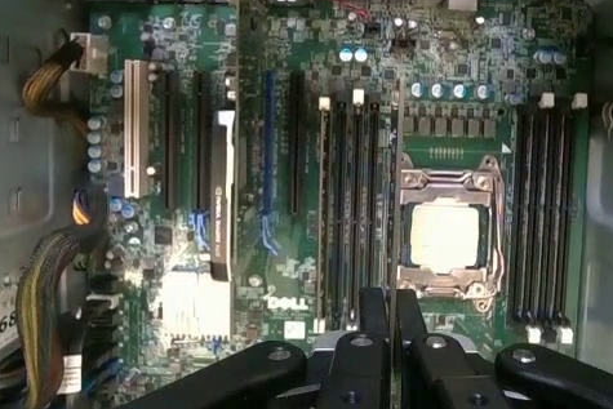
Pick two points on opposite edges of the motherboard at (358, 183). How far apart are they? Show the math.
True span ≈ 30.5 cm
Edge pixels: (110, 196), (583, 173)
Span in pixels = sqrt((583 - 110)^2 + (196 - 173)^2) = 474 px
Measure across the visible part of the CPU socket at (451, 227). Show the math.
True span ≈ 8.2 cm
Edge pixels: (449, 297), (453, 171)
Span in pixels = sqrt((453 - 449)^2 + (297 - 171)^2) = 126 px
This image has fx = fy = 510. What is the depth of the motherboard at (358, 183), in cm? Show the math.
Depth = focal length * true span / span in pixels = 510 * 30.5 / 474 = 32.8 cm
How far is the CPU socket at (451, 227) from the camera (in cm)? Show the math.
Depth = focal length * true span / span in pixels = 510 * 8.2 / 126 = 33.2 cm
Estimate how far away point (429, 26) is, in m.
0.32
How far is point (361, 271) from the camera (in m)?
0.33
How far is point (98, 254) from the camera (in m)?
0.32
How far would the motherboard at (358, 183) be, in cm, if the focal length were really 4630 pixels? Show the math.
Depth = focal length * true span / span in pixels = 4630 * 30.5 / 474 = 297.9 cm
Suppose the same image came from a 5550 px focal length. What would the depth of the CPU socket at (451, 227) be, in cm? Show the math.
Depth = focal length * true span / span in pixels = 5550 * 8.2 / 126 = 361.2 cm
